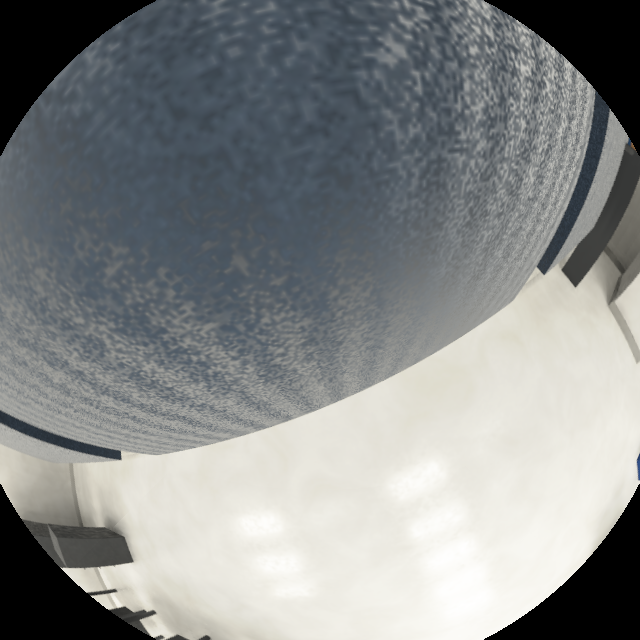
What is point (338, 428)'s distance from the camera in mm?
1098

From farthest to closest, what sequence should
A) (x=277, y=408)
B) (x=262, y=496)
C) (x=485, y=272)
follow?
1. (x=262, y=496)
2. (x=277, y=408)
3. (x=485, y=272)

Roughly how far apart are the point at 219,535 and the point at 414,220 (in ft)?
6.102

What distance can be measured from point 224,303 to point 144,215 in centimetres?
9.7

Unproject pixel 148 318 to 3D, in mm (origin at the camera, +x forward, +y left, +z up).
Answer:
(144, 146, 1)

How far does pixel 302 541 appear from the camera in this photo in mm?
771

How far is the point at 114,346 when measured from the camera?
14.6cm

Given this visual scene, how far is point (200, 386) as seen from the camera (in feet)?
0.865

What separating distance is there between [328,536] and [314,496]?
27.9 cm

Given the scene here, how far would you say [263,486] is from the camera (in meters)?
1.000

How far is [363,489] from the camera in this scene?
887 millimetres

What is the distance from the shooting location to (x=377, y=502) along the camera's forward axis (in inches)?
32.61

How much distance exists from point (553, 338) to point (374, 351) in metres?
1.674

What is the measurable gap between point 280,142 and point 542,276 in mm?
2214

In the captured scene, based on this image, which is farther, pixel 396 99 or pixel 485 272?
pixel 485 272

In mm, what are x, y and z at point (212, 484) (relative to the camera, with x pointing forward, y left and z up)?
(1046, 733, -1121)

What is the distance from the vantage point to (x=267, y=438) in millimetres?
1156

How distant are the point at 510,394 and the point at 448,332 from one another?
0.993 metres

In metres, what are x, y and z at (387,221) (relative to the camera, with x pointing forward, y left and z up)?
(0.158, -0.055, 0.080)

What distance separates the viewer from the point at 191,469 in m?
1.123

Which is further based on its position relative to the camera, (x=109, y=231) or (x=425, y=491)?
(x=425, y=491)

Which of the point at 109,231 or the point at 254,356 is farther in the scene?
the point at 254,356

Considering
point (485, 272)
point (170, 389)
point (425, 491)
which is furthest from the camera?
point (425, 491)
